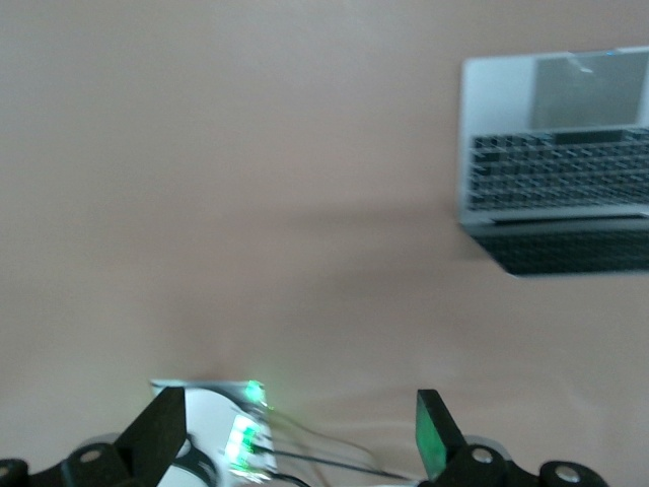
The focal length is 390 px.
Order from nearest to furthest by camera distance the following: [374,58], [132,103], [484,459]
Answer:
1. [484,459]
2. [374,58]
3. [132,103]

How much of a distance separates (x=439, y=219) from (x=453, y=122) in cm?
13.2

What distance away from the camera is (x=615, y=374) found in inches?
24.79

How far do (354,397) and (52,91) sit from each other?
25.17 inches

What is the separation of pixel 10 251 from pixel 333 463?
25.75 inches

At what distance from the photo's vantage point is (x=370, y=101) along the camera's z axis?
0.503 m

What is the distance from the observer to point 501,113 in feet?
1.626

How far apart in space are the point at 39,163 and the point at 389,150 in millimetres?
494

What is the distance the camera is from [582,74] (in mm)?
475

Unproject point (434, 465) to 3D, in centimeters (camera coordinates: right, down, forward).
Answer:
(3.4, 6.8, 12.3)

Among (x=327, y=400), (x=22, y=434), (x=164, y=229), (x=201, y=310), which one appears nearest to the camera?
(x=164, y=229)

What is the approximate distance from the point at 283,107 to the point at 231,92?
0.069 meters

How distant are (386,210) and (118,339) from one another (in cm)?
49.3

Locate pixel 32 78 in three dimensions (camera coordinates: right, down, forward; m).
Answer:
(-0.387, -0.223, 0.513)

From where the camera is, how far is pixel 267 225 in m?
0.570

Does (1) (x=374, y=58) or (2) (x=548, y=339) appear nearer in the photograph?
(1) (x=374, y=58)

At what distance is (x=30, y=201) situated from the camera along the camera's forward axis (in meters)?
0.575

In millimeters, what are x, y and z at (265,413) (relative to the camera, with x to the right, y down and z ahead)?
(-111, 294, 696)

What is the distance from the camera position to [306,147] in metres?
0.527

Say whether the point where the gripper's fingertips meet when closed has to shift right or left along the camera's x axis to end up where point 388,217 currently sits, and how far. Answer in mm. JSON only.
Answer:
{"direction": "right", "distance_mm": 97}

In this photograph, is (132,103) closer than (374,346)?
Yes

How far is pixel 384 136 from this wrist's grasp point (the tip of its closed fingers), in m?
0.419

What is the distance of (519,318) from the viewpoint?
603 mm

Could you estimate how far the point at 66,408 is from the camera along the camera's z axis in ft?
2.357

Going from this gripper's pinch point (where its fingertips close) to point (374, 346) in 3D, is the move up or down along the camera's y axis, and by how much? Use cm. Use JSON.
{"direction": "down", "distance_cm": 9.7}

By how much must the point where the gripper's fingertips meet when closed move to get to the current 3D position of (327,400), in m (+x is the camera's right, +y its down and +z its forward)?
(0.009, 0.201, 0.515)

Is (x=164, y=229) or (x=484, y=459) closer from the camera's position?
(x=484, y=459)
